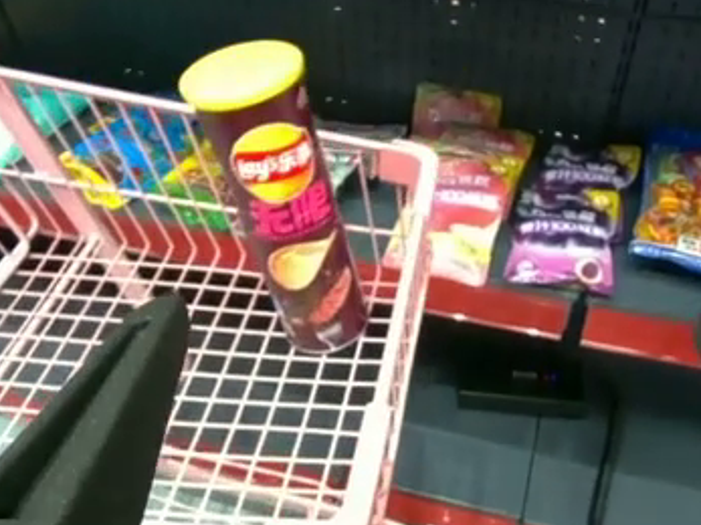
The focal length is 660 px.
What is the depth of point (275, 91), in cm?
34.2
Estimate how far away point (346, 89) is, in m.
0.862
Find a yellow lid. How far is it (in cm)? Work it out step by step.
Position in the image: (247, 71)
Opposite edges: (180, 93), (302, 57)
Apparent size = sqrt((302 - 180)**2 + (93 - 57)**2) = 127 px
True size ~ 6.8 cm
Distance from the camera = focal length * true size / apparent size = 660 * 6.8 / 127 = 35.3 cm
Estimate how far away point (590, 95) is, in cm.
78.6
